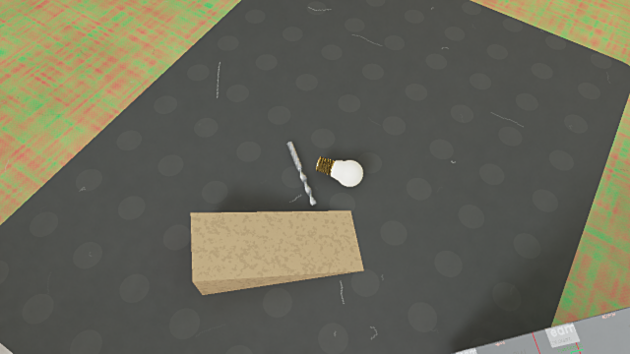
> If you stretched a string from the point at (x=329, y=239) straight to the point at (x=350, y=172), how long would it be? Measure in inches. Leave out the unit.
2.0
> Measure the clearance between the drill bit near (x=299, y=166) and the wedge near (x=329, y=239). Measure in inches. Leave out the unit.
0.3
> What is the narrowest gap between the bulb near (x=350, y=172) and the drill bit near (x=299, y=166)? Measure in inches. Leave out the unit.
0.3
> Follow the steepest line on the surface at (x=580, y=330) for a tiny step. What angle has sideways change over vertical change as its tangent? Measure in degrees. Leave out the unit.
31
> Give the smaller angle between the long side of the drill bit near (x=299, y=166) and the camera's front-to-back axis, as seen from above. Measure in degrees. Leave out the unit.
23
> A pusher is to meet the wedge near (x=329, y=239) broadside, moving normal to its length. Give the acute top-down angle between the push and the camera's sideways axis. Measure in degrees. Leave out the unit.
78
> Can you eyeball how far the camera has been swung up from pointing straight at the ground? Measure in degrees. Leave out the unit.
29
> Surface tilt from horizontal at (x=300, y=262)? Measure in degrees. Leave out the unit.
16
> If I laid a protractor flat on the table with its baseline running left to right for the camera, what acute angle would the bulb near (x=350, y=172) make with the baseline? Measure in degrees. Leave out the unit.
19
